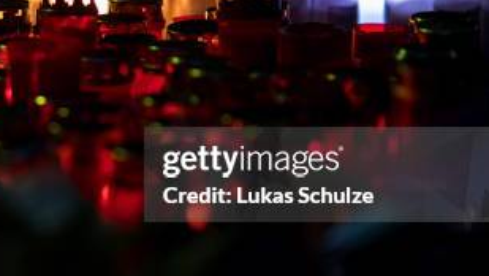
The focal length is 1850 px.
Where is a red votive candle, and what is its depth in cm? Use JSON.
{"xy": [314, 46], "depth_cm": 176.7}
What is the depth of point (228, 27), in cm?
188.1
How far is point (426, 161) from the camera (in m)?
1.641
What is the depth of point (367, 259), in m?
1.474
